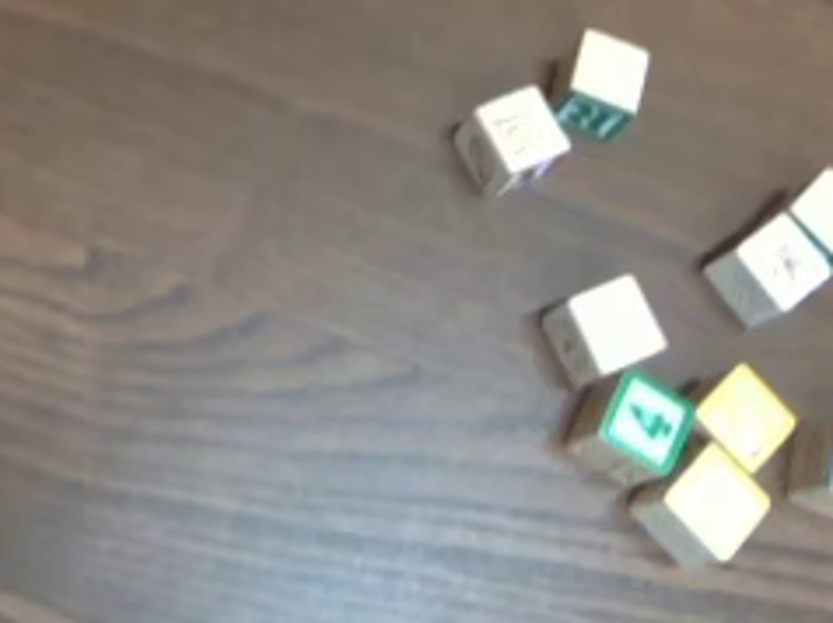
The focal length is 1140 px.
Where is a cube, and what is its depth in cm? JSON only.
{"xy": [631, 418], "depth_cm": 41.1}
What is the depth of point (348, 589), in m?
0.398
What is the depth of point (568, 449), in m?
0.432
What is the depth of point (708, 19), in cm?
53.0
